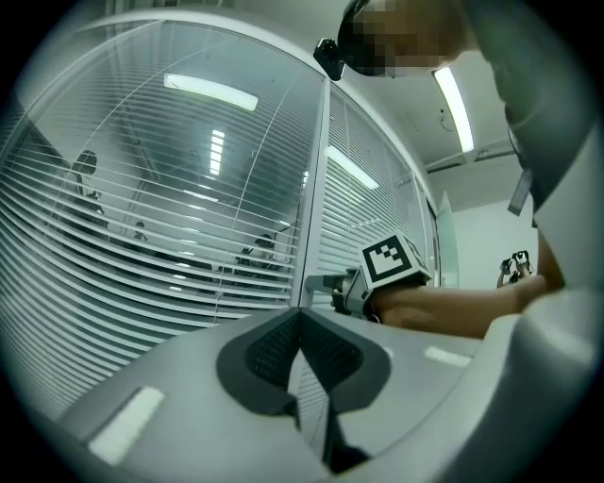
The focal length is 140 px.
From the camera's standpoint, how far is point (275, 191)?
32.3 centimetres

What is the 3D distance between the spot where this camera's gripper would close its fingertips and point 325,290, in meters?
0.137

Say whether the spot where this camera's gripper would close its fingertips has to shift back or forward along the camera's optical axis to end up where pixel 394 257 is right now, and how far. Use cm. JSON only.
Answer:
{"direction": "forward", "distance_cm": 4.5}

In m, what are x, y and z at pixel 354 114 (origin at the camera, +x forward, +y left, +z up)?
(0.640, -0.299, 0.729)

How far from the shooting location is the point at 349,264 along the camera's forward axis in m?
0.406

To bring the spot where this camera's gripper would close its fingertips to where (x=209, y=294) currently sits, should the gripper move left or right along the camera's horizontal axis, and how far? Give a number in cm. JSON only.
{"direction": "left", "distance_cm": 17.4}

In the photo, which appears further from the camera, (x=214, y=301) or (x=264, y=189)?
(x=264, y=189)

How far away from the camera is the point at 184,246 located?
20.7 cm

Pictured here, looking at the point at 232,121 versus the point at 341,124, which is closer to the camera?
the point at 232,121

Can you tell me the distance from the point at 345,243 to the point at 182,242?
0.393 metres

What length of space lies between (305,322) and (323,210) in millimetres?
324

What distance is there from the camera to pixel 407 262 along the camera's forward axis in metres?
0.142

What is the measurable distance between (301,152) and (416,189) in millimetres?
1131

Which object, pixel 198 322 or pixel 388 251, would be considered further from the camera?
pixel 198 322

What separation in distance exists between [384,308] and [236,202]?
1.018 feet

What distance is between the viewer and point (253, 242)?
0.911 feet

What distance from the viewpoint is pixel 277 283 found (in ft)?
0.960

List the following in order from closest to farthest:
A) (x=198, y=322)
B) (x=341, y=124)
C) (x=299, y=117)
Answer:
(x=198, y=322) → (x=299, y=117) → (x=341, y=124)

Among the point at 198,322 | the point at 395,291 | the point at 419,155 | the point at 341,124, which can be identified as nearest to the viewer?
the point at 395,291

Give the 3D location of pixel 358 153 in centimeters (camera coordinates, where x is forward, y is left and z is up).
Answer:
(54.8, -24.4, 38.3)

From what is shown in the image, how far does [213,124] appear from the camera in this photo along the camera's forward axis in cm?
25.2

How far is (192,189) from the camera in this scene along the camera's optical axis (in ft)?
0.732

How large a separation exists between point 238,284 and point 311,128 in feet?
1.765

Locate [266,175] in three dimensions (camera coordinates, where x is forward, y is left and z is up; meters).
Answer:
(0.316, 0.086, 0.152)

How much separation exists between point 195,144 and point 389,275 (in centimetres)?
42.0

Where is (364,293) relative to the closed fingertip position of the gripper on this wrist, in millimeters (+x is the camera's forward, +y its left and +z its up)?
(55, -70, -15)

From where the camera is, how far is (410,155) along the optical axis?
3.601 feet
